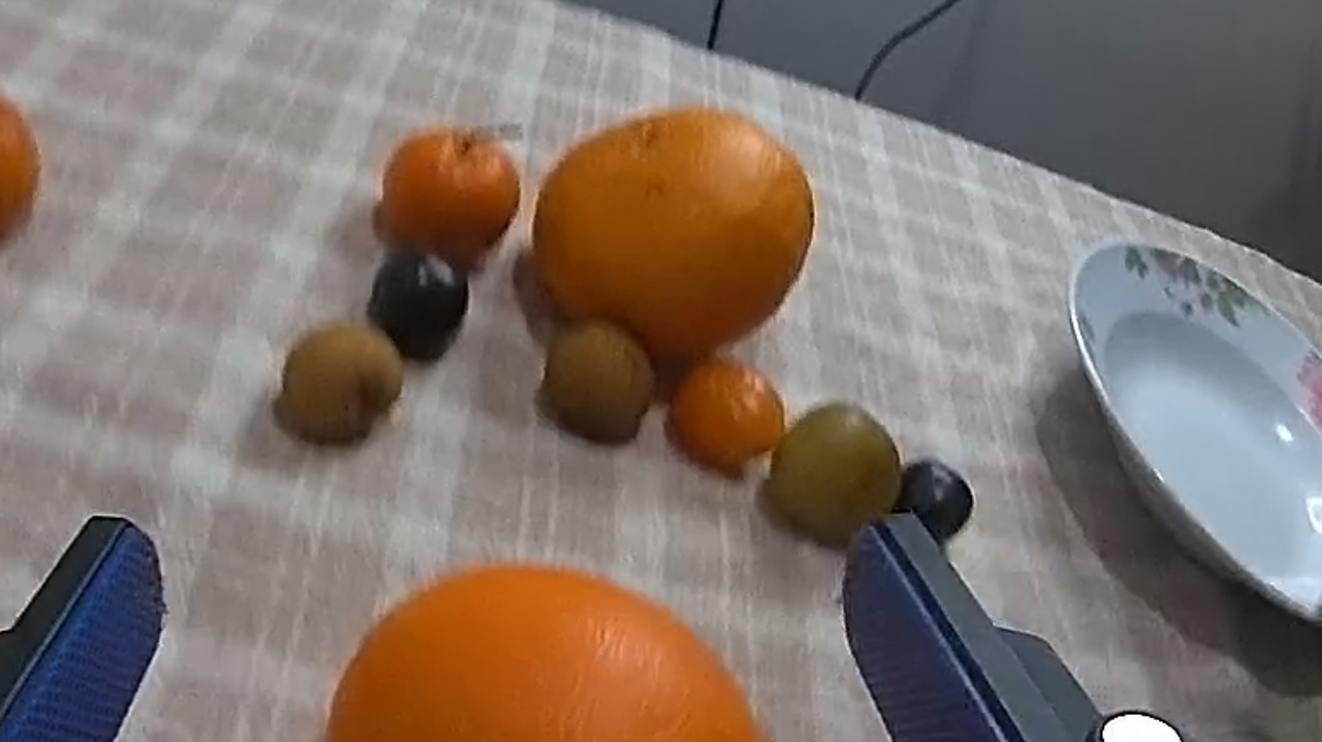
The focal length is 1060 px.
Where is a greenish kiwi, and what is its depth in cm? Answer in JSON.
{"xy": [832, 473], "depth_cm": 23.8}
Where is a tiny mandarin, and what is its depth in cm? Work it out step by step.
Position in the image: (726, 417)
Edges: (681, 380), (769, 454)
Apparent size = √((769 − 681)² + (454 − 380)²) = 115 px
Real size ≈ 2.9 cm
Depth = focal length × real size / apparent size = 1060 × 2.9 / 115 = 26.7 cm
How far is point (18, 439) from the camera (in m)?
0.205
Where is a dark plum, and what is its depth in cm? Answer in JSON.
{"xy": [420, 305], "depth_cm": 25.7}
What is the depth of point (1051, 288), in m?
0.377
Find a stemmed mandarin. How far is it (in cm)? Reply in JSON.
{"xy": [451, 191], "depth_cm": 27.6}
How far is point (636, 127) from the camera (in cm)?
27.3
